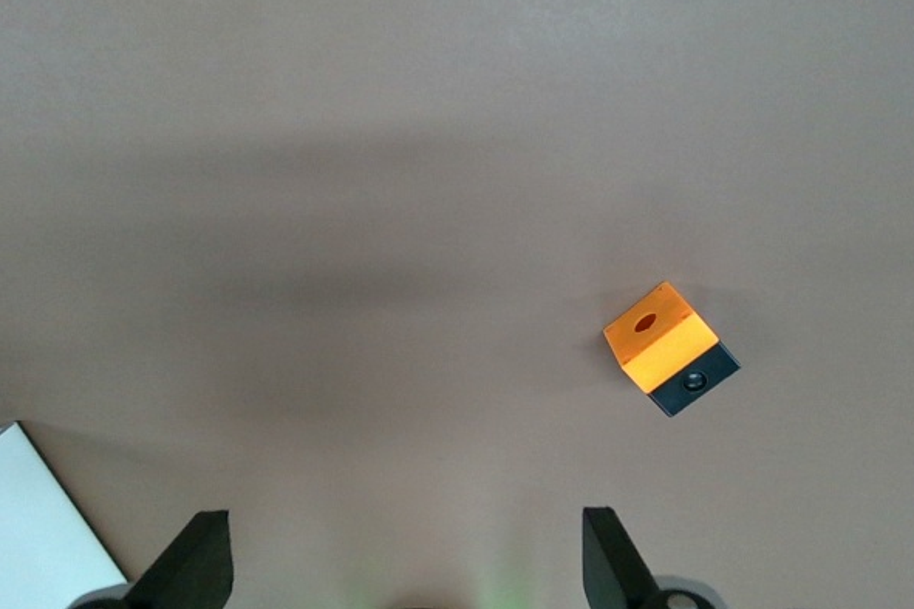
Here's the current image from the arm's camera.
the block at (664, 343) forward separation from the gripper tips along the approach axis (centimetres) = 30
left or right from the gripper to the block at (664, 343) = right
